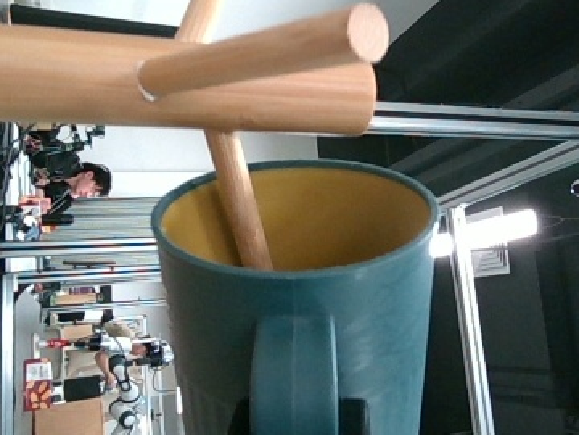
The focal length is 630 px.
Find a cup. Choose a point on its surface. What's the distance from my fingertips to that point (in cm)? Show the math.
Where the fingertips would meet: at (300, 433), depth ≈ 16.4 cm
Cup: at (322, 327), depth ≈ 13.2 cm
Forward = object depth - fingertip depth = 13.2 - 16.4 = -3.2 cm
Right of the fingertips ≈ 0.7 cm
Down from the fingertips ≈ -3.5 cm
Straight-line distance = sqrt(forward^2 + right^2 + down^2) = sqrt((-3.2)^2 + 0.7^2 + (-3.5)^2) = 4.8 cm
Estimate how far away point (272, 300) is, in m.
0.133
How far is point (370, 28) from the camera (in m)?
0.112
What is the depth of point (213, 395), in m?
0.149
